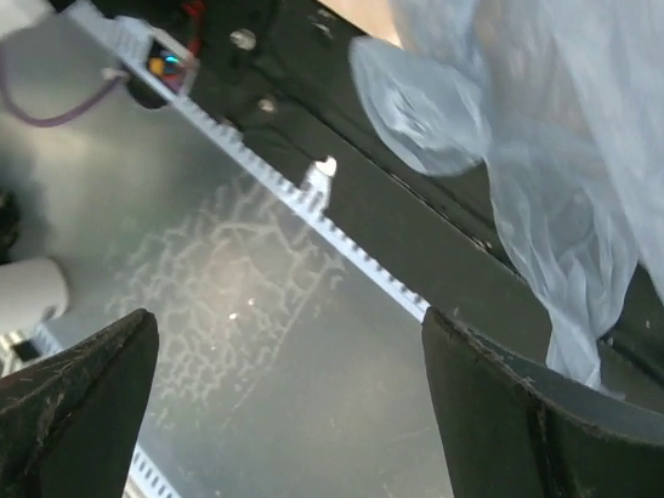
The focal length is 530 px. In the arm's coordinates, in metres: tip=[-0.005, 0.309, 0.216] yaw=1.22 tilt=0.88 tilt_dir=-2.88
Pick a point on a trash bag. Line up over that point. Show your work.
Trash bag: pixel (634, 55)
Going straight down, the gripper lands at: (488, 230)
Offset right in the image ≈ 0.067 m
Offset up in the image ≈ 0.095 m
Image right, in the arm's axes = (cos(yaw), sin(yaw)) = (cos(1.22), sin(1.22)) = (0.344, 0.939)
Image up, in the arm's axes = (-sin(yaw), cos(yaw)) = (-0.939, 0.344)
Move = offset right × image right + offset up × image up = 0.067 × (0.344, 0.939) + 0.095 × (-0.939, 0.344) = (-0.066, 0.096) m
New position = tip + move = (-0.005, 0.309) + (-0.066, 0.096) = (-0.071, 0.405) m
Distance to move = √((-0.066)² + 0.096²) = 0.116 m
Lined up to begin with (within 0.02 m)? 0.116 ≥ 0.02, so no
